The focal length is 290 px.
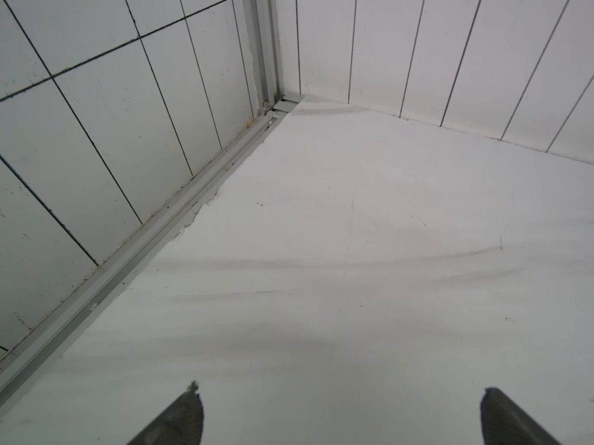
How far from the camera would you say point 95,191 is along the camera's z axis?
32.0cm

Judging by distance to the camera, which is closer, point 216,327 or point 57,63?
point 216,327

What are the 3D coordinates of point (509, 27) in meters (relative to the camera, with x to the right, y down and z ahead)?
(0.263, -0.227, 0.346)

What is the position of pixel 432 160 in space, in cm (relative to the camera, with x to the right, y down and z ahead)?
(18.5, -7.8, 38.4)

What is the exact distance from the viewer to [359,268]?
264mm

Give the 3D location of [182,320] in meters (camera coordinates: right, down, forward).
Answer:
(-0.090, 0.074, 0.243)

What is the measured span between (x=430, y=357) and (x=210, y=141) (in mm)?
394

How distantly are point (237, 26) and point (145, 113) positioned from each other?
192mm

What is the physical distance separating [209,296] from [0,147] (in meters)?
0.188

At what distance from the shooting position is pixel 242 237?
29.8 cm

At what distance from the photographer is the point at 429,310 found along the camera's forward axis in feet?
0.770

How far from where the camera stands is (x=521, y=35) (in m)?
0.345

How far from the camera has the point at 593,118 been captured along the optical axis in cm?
35.4

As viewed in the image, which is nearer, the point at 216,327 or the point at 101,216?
the point at 216,327

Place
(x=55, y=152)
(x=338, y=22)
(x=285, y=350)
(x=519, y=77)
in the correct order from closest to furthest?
1. (x=285, y=350)
2. (x=55, y=152)
3. (x=519, y=77)
4. (x=338, y=22)

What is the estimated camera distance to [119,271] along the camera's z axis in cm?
31.8

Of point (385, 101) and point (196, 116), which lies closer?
point (196, 116)

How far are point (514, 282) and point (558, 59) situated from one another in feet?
0.948

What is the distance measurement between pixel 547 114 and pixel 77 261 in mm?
595

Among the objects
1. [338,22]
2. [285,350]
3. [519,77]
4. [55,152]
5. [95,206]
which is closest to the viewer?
[285,350]

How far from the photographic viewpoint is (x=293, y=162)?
0.385 metres

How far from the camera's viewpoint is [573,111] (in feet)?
1.184

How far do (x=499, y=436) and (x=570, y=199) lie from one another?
0.386 m
